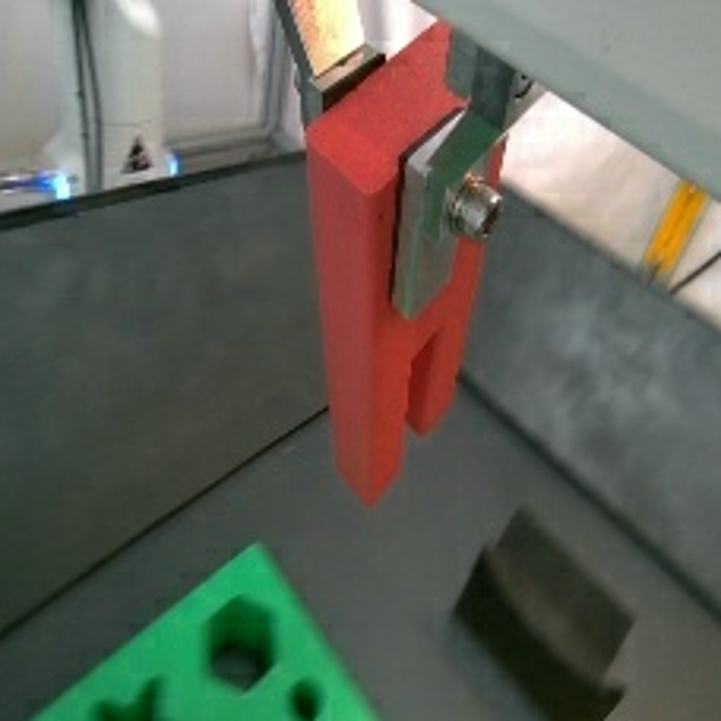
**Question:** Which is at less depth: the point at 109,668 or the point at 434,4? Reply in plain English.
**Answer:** Looks like the point at 434,4.

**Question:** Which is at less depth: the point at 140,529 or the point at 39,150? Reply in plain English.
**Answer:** Looks like the point at 140,529.

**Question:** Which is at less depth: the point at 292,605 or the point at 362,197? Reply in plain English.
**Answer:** Looks like the point at 362,197.

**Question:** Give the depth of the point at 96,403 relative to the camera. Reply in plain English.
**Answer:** The camera is 15.6 inches from the point at 96,403.

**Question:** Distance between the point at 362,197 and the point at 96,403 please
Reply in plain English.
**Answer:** Roughly 14.3 inches in a straight line.

